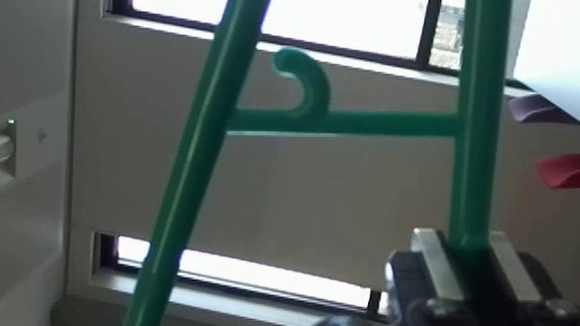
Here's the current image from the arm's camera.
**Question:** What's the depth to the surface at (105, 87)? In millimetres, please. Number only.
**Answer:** 3615

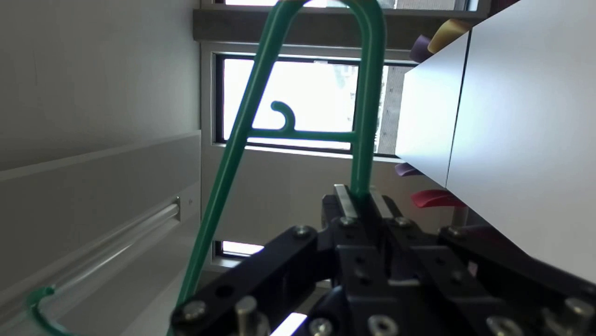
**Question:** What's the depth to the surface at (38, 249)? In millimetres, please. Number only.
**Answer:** 1244

